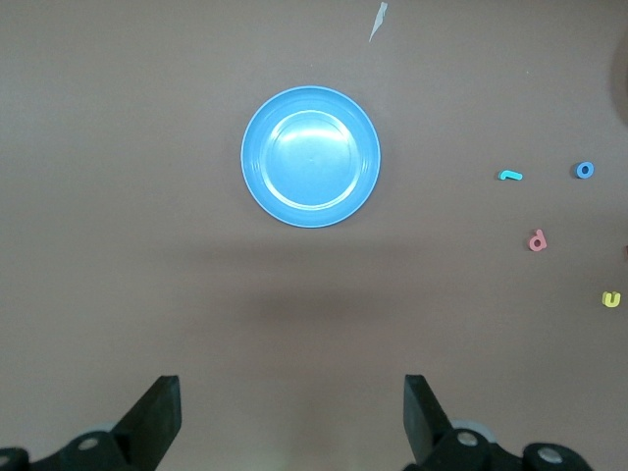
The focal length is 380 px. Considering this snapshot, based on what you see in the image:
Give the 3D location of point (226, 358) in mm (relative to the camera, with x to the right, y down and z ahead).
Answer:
(-146, 191, 611)

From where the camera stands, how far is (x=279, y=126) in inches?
21.49

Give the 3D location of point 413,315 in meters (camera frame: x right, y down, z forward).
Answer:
(0.154, 0.121, 0.606)

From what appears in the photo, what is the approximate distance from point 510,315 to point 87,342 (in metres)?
0.681

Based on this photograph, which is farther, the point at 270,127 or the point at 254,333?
the point at 254,333

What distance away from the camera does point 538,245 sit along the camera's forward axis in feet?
1.937

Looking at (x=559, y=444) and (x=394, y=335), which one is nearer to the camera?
(x=394, y=335)

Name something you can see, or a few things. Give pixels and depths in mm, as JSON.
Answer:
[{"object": "blue plate", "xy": [310, 158], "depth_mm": 557}]

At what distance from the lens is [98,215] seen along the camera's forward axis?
57.1 centimetres

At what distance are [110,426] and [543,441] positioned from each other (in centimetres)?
74.0

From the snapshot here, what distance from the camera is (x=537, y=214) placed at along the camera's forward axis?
0.582 metres

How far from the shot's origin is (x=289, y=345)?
0.610 metres

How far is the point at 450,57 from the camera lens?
0.540 meters

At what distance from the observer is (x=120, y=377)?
0.616 meters

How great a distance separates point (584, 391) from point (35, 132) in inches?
37.67

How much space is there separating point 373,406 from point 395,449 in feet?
0.298

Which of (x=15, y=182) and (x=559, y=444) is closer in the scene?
(x=15, y=182)

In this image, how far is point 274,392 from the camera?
0.622 metres
